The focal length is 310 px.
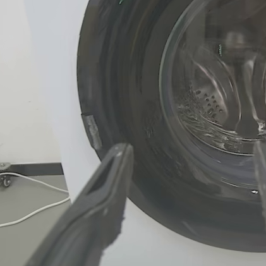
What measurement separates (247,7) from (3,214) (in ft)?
3.177

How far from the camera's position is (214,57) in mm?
418

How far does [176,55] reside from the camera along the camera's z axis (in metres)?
0.405

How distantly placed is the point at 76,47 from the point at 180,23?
0.130m

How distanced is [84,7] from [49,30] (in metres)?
0.053

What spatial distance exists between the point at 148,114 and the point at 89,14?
5.44 inches

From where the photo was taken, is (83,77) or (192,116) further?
(192,116)

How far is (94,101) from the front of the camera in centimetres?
39.5

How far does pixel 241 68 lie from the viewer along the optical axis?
0.421 meters

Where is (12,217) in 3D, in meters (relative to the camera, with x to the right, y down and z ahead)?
(-0.361, 0.259, 1.041)

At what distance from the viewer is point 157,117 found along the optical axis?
42.0 centimetres

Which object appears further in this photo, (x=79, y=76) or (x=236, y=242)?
(x=236, y=242)

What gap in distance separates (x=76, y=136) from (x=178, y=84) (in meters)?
0.159

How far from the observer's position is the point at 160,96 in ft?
1.361

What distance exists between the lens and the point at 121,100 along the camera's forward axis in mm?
396

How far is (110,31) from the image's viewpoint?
0.361 meters

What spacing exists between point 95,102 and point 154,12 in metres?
0.128

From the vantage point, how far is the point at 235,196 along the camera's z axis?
1.453 feet

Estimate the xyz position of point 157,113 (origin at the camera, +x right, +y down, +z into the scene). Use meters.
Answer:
(0.033, -0.027, 0.420)

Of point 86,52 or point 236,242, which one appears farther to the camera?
point 236,242

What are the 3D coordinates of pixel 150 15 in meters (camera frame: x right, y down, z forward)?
(0.019, -0.134, 0.357)
